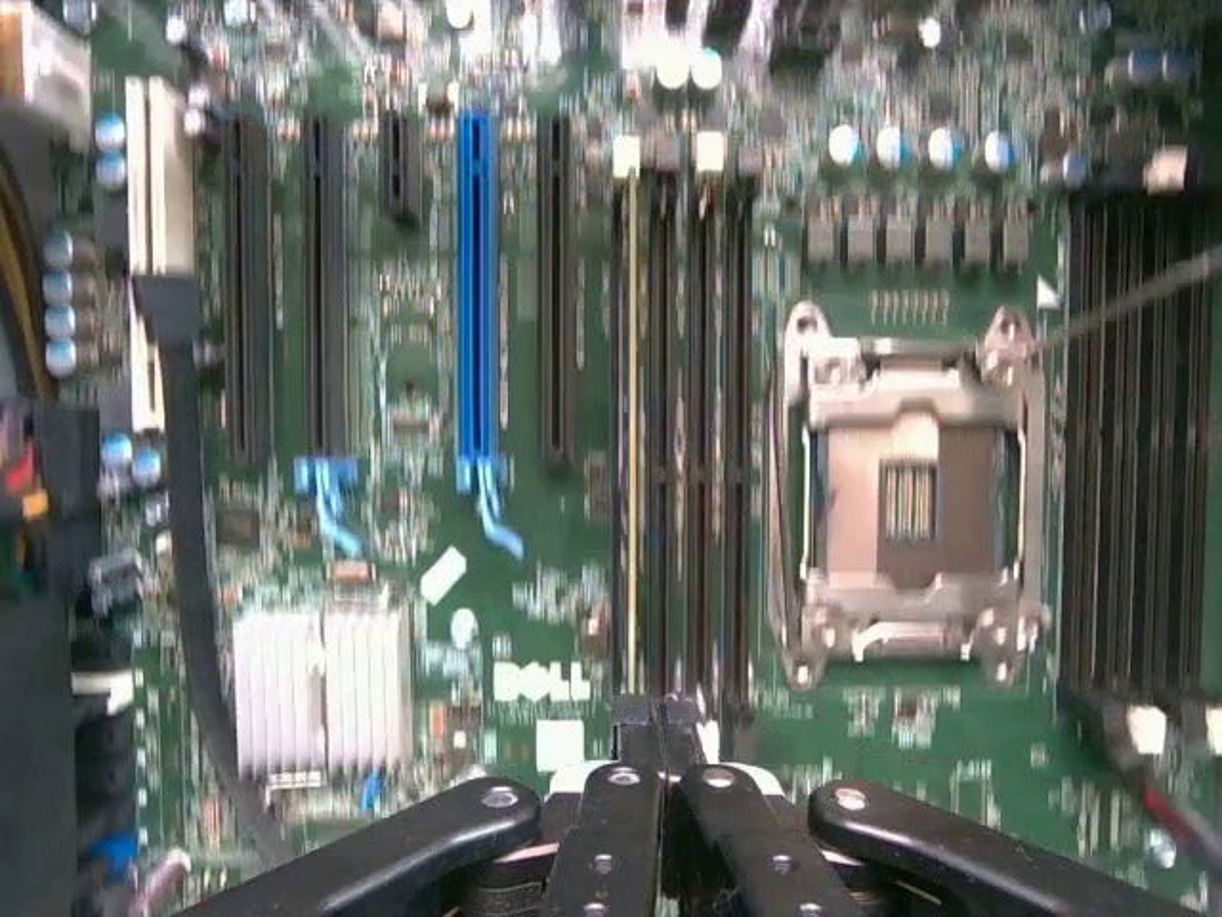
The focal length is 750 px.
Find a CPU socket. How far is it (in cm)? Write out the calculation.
Location: (913, 535)
Endpoints: (904, 341), (909, 658)
Apparent size = sqrt((909 - 904)^2 + (658 - 341)^2) = 317 px
True size ≈ 8.6 cm
Depth = focal length * true size / apparent size = 750 * 8.6 / 317 = 20.3 cm
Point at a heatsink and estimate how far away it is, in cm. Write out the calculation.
Location: (319, 673)
Endpoints: (233, 691), (409, 687)
Apparent size = sqrt((409 - 233)^2 + (691 - 687)^2) = 176 px
True size ≈ 4.6 cm
Depth = focal length * true size / apparent size = 750 * 4.6 / 176 = 19.6 cm
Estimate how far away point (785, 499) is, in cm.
20.2
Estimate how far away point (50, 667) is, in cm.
17.6
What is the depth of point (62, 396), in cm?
20.1
